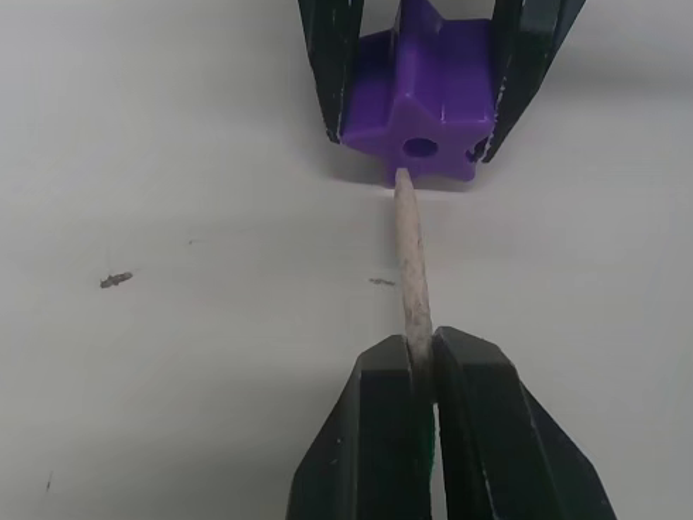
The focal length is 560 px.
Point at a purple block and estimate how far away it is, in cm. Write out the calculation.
Position in the image: (421, 109)
Opposite edges: (409, 172), (439, 16)
Span in the image = √((439 - 409)² + (172 - 16)²) = 159 px
True span ≈ 3.4 cm
Distance = focal length × true span / span in the image = 560 × 3.4 / 159 = 12.0 cm
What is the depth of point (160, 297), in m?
0.12
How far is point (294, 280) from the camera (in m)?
0.13
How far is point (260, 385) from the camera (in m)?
0.12
